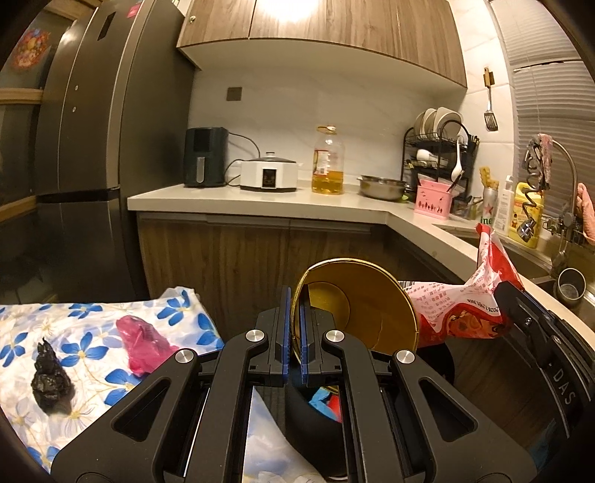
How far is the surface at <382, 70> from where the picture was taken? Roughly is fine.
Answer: It's about 92 cm away.
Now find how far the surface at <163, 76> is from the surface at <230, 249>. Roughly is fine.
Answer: Around 87 cm.
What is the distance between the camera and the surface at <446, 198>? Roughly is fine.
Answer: Its depth is about 70 cm.
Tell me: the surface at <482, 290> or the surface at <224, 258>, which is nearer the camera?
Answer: The surface at <482, 290> is closer.
